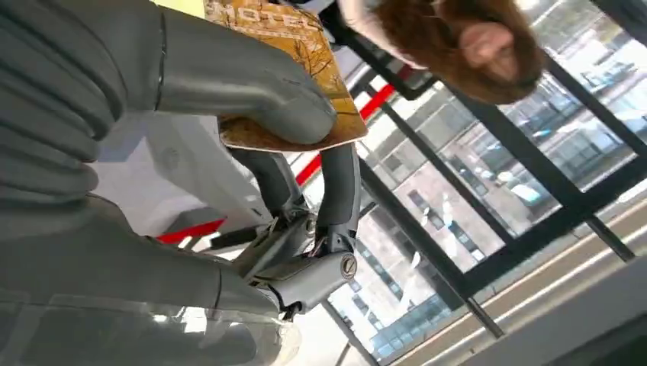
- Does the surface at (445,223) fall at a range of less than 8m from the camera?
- Yes
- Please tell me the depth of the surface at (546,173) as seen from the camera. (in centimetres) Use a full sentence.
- In this image, the depth of the surface at (546,173) is roughly 277.8cm.
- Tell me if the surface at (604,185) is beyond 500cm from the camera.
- No
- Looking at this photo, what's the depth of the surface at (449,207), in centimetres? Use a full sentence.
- The surface at (449,207) appears at a camera distance of 318.1cm.
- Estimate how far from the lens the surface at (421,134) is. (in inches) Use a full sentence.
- In camera coordinates, the surface at (421,134) has a depth of 126.1in.
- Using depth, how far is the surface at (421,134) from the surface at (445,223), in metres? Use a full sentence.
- The straight-line distance between the surface at (421,134) and the surface at (445,223) is 0.899m.
